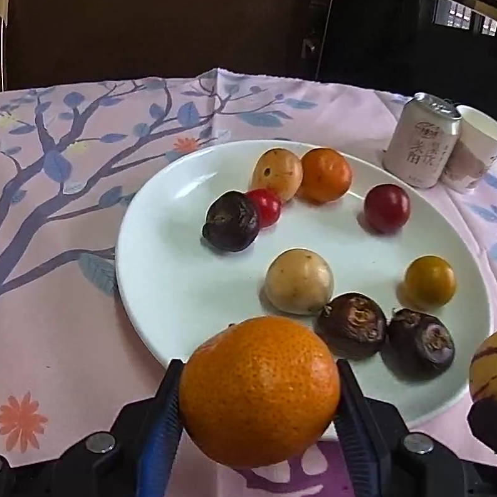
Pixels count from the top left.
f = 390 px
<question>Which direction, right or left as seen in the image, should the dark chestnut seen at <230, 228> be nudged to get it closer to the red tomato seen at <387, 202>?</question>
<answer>Right.</answer>
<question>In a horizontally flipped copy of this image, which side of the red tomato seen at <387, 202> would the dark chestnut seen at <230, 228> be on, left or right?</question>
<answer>Right.</answer>
